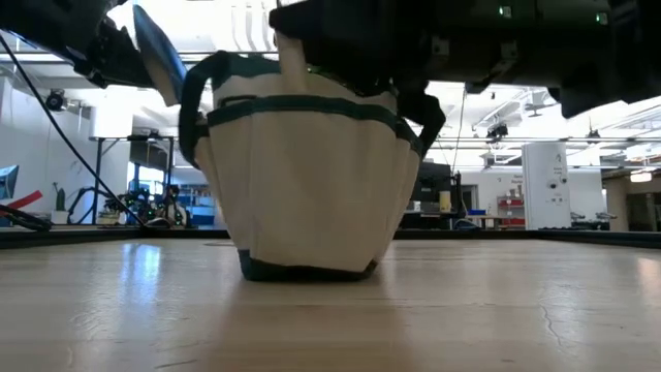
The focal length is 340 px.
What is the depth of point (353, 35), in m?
0.192
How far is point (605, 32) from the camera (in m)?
0.197
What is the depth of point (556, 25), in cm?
19.6
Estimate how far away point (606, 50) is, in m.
0.201
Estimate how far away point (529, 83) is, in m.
0.225
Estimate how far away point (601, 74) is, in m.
0.204
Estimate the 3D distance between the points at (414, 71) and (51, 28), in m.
0.360
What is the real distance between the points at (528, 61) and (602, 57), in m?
0.044
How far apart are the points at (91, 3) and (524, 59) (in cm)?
34.9
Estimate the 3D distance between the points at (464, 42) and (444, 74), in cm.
2.3
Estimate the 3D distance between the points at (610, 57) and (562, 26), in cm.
3.8
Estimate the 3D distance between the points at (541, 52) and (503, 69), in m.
0.022
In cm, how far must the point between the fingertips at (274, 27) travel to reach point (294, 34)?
2.0
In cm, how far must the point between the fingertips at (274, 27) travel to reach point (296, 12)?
2.1
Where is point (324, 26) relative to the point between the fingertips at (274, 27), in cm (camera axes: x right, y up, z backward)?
3.3, -0.9, 2.0
